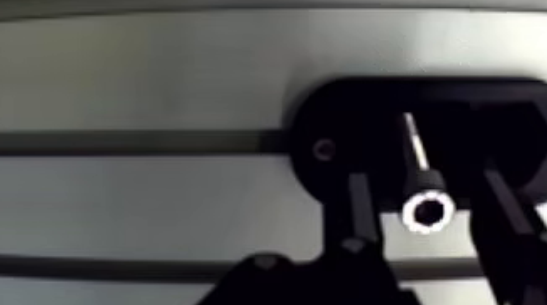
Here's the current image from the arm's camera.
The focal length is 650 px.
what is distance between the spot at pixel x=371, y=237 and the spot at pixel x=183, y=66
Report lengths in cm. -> 10.3
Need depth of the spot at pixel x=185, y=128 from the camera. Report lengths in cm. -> 22.1
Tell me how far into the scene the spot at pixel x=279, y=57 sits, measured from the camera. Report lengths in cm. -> 21.4
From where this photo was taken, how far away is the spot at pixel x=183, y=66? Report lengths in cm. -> 21.6
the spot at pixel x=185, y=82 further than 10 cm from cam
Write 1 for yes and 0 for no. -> 1
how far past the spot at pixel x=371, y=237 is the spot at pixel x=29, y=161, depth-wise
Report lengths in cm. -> 8.6
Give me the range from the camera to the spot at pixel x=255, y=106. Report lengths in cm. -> 21.8
